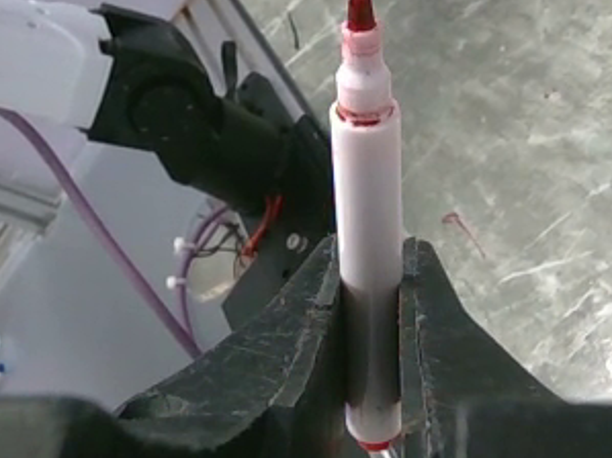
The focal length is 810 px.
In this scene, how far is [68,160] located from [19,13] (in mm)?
421

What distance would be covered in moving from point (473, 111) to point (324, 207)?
0.116 meters

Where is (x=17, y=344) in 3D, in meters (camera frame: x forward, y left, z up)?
(0.794, 0.265, -0.105)

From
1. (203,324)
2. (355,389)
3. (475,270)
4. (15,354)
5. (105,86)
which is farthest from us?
(15,354)

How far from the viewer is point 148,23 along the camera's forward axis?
0.491 metres

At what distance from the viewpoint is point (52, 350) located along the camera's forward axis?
2.422 ft

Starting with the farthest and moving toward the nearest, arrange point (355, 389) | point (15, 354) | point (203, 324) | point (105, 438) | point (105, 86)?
point (15, 354), point (203, 324), point (105, 86), point (355, 389), point (105, 438)

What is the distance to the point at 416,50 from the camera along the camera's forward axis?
504 mm

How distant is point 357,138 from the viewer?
10.6 cm

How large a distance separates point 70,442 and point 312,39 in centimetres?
58.7

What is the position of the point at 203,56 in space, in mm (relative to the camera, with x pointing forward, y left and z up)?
(723, 90, 155)

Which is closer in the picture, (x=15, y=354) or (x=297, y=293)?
(x=297, y=293)

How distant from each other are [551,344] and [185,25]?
533mm

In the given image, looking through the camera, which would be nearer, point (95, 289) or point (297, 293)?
point (297, 293)

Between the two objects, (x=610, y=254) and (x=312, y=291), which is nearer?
(x=312, y=291)

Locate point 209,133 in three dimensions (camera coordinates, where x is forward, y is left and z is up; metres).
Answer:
(0.495, 0.057, 0.058)

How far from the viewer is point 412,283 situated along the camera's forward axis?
0.383ft

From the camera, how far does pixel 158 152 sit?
1.602 feet

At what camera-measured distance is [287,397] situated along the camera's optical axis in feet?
0.262

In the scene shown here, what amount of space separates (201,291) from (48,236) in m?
0.311

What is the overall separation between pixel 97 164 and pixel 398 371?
76.4 centimetres

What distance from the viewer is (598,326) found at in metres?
0.345

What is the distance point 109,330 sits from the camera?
2.214ft
